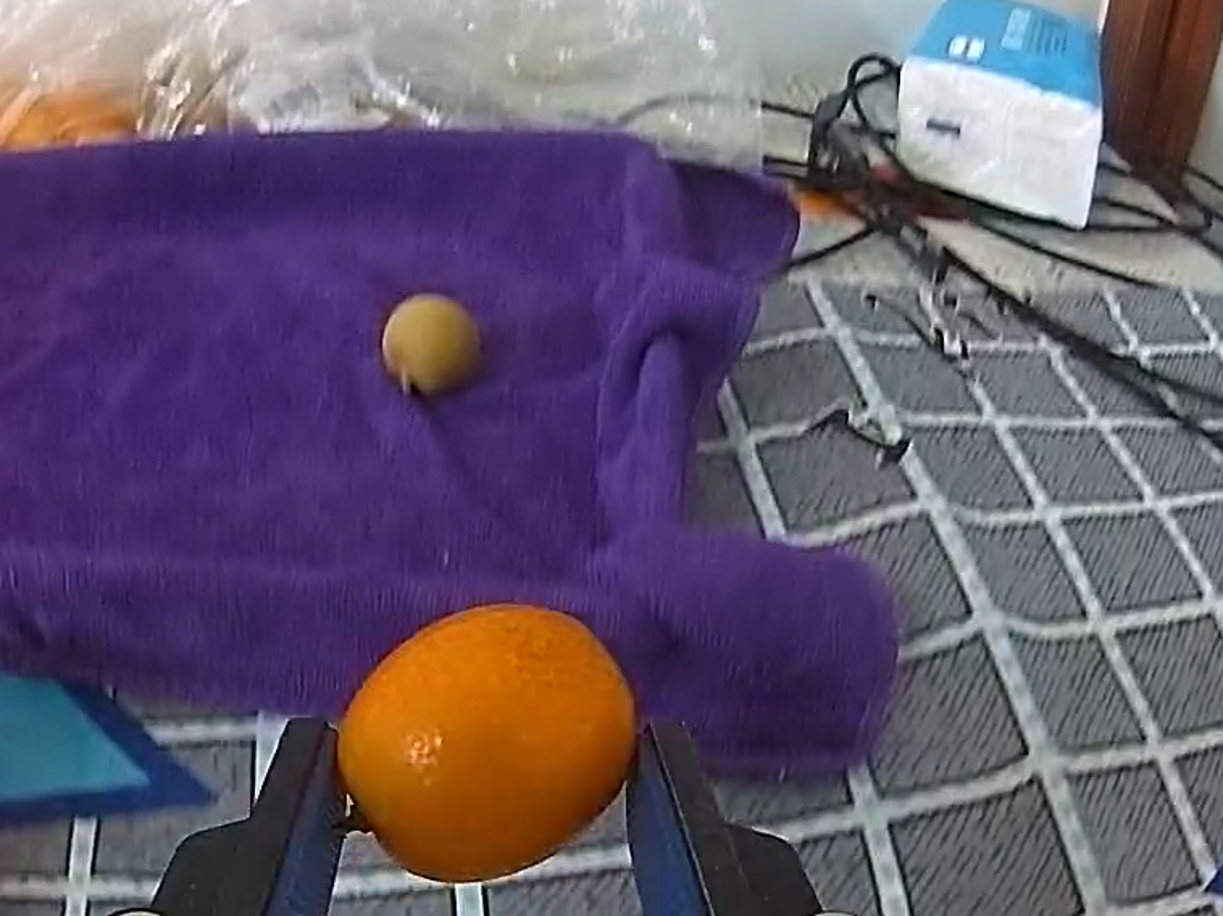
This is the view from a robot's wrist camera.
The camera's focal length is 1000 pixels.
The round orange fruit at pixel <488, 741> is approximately 3 cm in width.
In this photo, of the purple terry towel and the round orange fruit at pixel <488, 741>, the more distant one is the purple terry towel.
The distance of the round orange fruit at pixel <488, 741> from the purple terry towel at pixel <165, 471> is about 19 cm.
